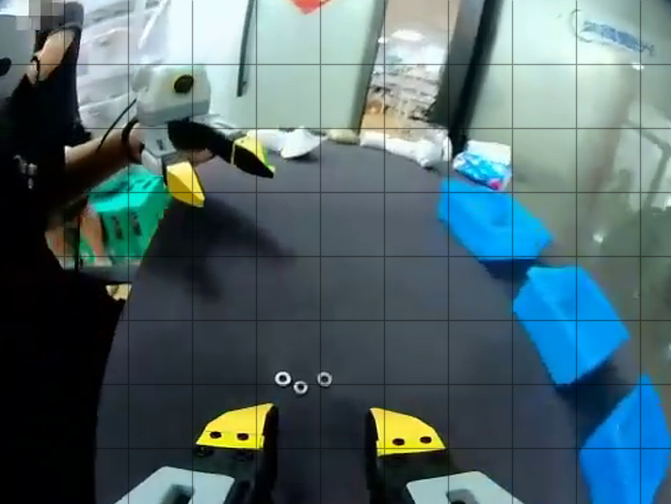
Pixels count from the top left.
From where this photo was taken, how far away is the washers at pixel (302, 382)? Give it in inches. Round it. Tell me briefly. Estimated at 6 inches.
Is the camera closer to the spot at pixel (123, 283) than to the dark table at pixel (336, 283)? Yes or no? No.
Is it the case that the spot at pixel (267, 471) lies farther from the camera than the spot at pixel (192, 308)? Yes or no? No.
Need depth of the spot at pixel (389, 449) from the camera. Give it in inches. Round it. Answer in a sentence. The spot at pixel (389, 449) sits about 3 inches away.
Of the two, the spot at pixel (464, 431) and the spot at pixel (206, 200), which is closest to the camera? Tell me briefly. The spot at pixel (464, 431), I think.
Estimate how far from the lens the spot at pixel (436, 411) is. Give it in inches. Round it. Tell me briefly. Roughly 6 inches.
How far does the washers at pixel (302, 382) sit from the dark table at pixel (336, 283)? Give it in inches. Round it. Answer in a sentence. It's about 4 inches.
